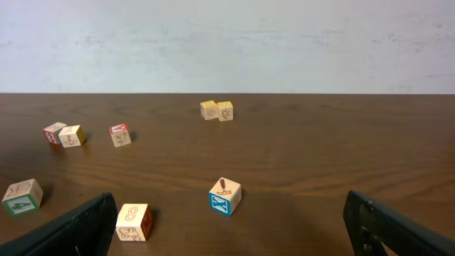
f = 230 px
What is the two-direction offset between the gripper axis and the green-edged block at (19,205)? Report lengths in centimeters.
Left 26.3 cm, then down 14.1 cm.

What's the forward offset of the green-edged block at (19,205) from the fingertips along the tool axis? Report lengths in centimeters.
About 15.0 cm.

